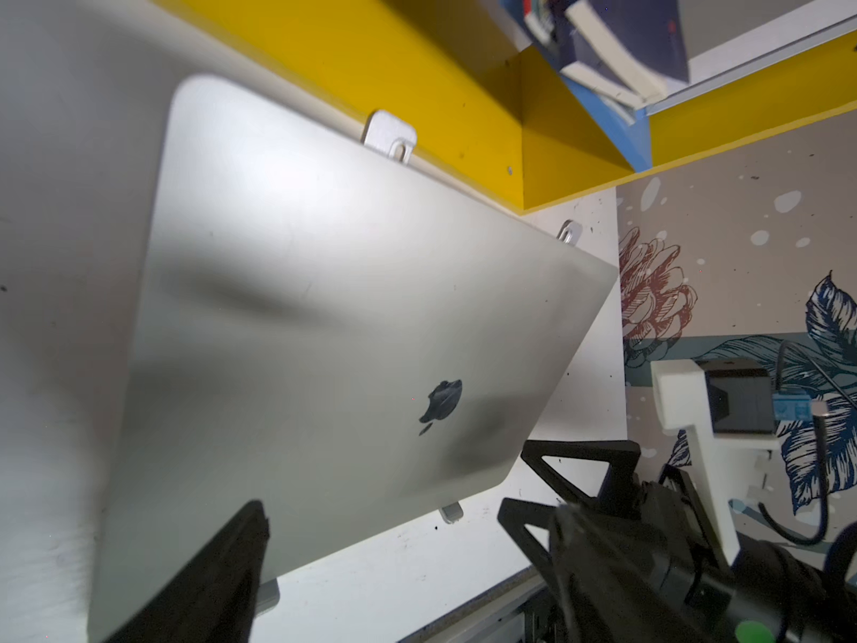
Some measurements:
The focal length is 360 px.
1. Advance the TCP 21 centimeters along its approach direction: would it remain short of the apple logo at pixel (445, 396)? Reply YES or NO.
NO.
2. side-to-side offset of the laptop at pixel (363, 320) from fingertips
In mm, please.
Left 20 millimeters.
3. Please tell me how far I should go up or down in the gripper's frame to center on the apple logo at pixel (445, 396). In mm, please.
Down 47 millimeters.
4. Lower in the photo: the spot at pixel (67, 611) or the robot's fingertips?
The spot at pixel (67, 611).
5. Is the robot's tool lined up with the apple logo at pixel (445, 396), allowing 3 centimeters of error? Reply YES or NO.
NO.
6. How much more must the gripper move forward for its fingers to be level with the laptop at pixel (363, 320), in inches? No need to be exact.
3 inches.
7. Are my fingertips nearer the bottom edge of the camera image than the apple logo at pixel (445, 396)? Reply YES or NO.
YES.
